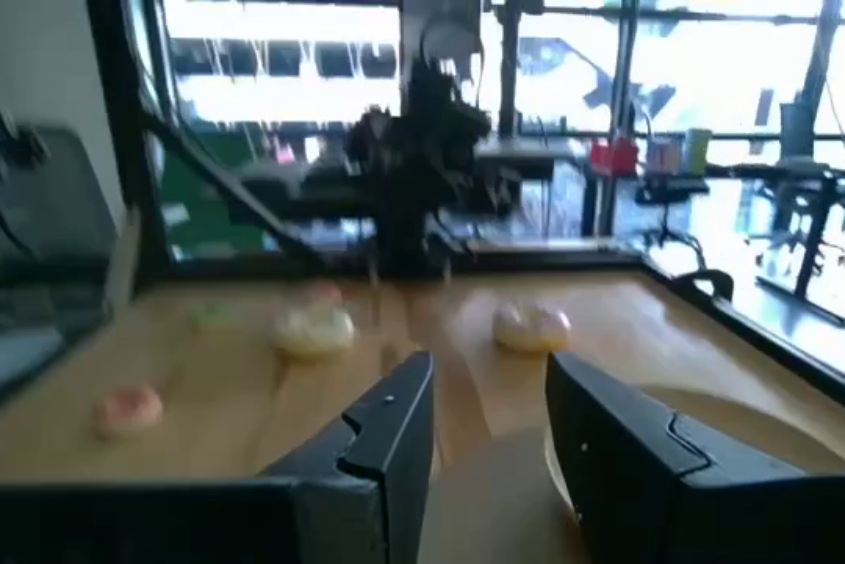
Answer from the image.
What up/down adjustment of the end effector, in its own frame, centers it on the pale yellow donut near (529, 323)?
Down by 17.2 centimeters.

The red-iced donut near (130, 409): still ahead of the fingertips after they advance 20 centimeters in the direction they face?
Yep.

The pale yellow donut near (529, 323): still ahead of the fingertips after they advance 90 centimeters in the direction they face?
Nope.

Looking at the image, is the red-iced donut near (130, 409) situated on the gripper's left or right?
Left.

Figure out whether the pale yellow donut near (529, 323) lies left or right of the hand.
Right.

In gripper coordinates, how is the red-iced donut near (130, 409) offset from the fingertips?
Left by 25.8 centimeters, down by 17.6 centimeters and forward by 24.0 centimeters.

